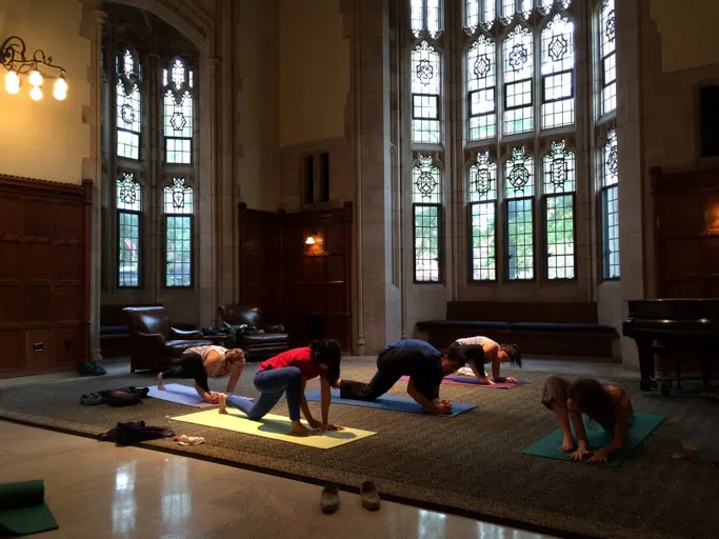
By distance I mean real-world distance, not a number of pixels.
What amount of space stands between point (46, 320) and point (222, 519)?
6809mm

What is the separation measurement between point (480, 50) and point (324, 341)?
1021 centimetres

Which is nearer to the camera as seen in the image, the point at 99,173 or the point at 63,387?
the point at 63,387

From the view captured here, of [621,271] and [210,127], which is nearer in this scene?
[621,271]

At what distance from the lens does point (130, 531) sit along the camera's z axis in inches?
121

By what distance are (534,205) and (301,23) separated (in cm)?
603

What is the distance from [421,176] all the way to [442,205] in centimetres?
77

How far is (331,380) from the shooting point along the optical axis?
191 inches

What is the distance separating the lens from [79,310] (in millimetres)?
9312

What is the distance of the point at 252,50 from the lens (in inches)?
497

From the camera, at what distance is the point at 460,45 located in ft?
43.6

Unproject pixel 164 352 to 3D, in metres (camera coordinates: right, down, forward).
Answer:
(-2.82, 1.20, 9.11)

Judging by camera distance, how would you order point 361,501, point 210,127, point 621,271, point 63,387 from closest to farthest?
1. point 361,501
2. point 63,387
3. point 621,271
4. point 210,127

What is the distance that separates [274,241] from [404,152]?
3276mm

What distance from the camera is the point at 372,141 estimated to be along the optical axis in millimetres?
12070

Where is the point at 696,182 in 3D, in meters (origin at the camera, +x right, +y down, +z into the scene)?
(4.57, -1.18, 8.52)

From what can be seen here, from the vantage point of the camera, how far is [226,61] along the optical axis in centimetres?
1211

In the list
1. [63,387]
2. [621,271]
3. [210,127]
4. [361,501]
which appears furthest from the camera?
[210,127]

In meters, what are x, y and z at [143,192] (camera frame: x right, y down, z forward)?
(-4.76, -1.71, 13.88)

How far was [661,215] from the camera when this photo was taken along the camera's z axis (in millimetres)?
8758

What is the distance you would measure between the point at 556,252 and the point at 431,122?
3.83 meters

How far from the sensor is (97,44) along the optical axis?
9.70 m

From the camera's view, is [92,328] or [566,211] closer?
[92,328]
